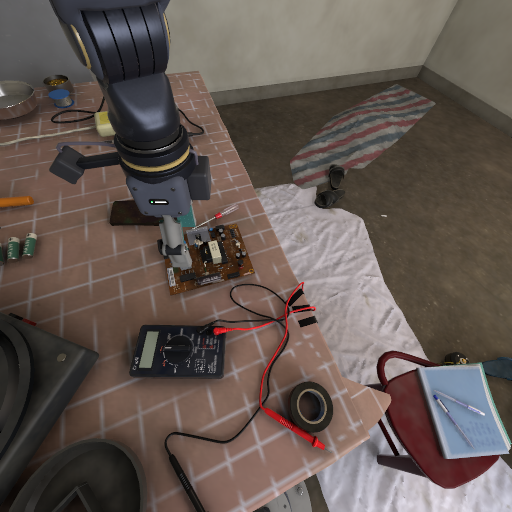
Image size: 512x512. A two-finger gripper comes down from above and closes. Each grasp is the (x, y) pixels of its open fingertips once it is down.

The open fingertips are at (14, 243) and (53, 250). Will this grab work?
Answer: No

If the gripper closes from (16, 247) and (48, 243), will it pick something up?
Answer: No

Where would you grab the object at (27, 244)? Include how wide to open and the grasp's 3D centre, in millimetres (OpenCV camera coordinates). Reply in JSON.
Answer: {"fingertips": [[26, 264], [40, 230]], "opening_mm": 76, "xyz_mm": [-402, -16, 440]}

